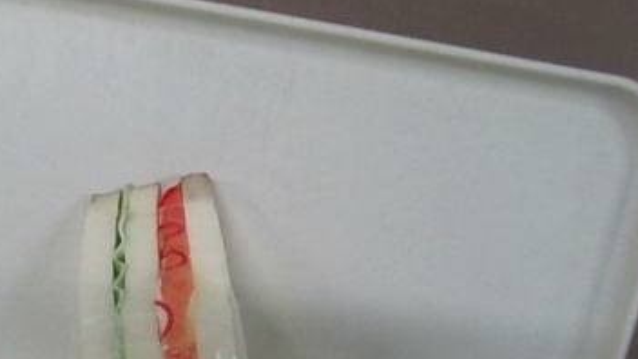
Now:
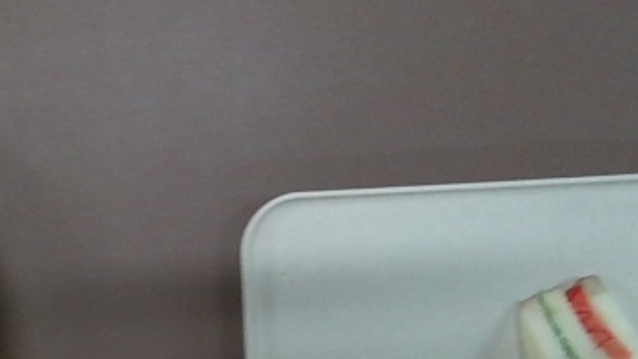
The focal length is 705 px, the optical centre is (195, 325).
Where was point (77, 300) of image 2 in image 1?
out of view
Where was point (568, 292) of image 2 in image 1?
[163, 193]
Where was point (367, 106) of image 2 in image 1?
out of view
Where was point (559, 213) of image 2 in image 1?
[170, 62]
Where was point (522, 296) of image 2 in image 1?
[101, 188]
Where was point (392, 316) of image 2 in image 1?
out of view
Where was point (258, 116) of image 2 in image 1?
out of view
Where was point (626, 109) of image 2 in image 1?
out of view
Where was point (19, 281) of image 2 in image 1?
out of view
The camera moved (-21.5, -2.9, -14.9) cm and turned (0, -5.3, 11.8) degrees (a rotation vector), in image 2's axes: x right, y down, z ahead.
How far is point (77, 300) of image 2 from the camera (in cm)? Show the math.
In image 1: out of view, so can't triangulate
Estimated depth ≈ 42.6 cm
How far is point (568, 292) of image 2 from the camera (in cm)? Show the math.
In image 1: (163, 193)
Lens distortion: small
Without the rotation = (163, 193) rotated by (0, 5.3, -11.8) degrees = (202, 196)
Shift in x = 202 - 568 = -366 px
Pixels from centre = 202 - 195 = 7 px
Depth = (focal length * move right - pixels from centre * move ahead) / shift = (705 * (-21.5) - 7 * (-14.9)) / (-366) = (-15157.5 - (-104.3)) / (-366) = -15053.2 / (-366) = 41.1 cm
